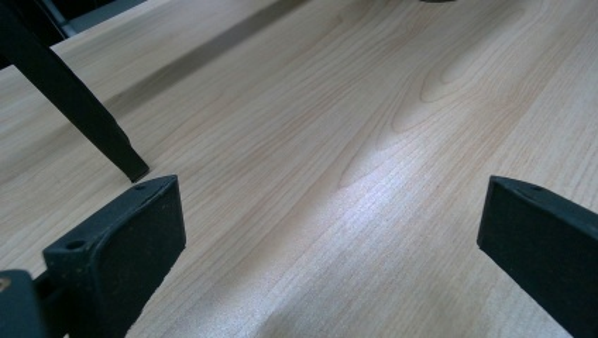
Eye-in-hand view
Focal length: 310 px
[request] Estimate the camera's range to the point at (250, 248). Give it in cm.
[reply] It's 13.5cm away.
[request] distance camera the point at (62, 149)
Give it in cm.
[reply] I'd estimate 22.3cm.
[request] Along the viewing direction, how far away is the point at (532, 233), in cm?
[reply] Approximately 7.2cm.
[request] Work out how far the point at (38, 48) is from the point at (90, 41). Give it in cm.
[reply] That's roughly 31.2cm.
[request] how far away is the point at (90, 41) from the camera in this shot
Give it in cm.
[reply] Depth: 37.3cm.
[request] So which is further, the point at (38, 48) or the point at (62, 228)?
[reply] The point at (62, 228) lies farther out.
